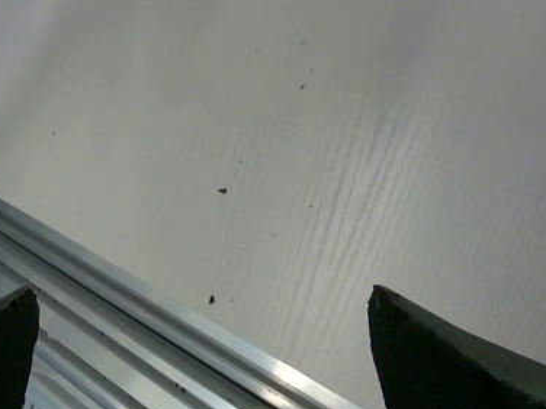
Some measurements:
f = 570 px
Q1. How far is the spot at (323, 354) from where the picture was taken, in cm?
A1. About 31.9 centimetres.

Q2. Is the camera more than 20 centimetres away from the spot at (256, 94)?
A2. Yes.

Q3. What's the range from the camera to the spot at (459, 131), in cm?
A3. About 28.5 centimetres.

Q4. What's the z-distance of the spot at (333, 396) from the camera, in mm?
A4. About 317 millimetres.

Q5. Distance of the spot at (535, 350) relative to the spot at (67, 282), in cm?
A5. About 31.9 centimetres.

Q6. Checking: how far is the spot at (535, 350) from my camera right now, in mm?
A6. About 268 millimetres.

